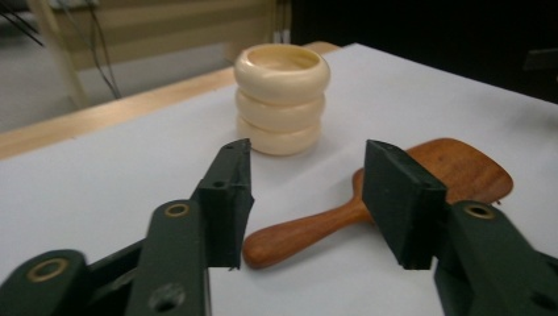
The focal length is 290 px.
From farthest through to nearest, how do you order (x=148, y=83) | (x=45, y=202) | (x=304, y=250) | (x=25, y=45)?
(x=25, y=45), (x=148, y=83), (x=45, y=202), (x=304, y=250)

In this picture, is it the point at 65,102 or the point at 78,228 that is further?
the point at 65,102

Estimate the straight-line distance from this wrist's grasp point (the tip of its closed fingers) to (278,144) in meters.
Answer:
0.205

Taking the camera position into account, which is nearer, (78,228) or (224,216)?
(224,216)

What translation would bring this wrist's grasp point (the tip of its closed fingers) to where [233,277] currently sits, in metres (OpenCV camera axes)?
(-0.044, 0.088, 0.105)

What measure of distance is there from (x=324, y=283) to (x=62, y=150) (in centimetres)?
31.5

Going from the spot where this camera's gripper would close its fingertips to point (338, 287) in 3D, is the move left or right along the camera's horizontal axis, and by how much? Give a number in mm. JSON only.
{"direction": "right", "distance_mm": 35}

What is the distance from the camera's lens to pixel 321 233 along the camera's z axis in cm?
22.8

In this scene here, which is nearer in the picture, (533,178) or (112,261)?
(112,261)

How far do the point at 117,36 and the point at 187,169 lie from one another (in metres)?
1.324

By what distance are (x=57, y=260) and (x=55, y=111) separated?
2133mm

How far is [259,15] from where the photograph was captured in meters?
1.652

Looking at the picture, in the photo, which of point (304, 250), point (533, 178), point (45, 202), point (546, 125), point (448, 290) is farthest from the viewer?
point (546, 125)

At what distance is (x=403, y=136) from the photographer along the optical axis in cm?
37.9

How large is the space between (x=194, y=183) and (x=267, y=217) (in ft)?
0.283

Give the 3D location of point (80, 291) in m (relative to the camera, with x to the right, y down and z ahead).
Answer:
(-0.040, 0.027, 0.058)

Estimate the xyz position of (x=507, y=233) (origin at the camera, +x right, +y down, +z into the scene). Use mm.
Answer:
(50, 16, 62)

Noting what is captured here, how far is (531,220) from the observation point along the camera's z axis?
0.274m

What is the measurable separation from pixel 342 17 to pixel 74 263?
1281 millimetres

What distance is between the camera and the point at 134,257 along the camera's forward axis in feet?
0.233

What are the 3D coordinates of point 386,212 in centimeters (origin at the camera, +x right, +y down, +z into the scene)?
(3.4, 1.7, 9.0)

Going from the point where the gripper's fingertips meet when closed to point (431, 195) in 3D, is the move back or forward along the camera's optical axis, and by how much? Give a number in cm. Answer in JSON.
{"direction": "back", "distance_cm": 3.9}

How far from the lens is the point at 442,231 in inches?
2.86

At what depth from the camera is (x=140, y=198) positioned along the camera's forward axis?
27.2 centimetres

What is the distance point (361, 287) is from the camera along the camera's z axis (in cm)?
21.5

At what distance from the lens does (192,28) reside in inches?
58.18

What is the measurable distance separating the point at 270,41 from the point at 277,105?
1.647m
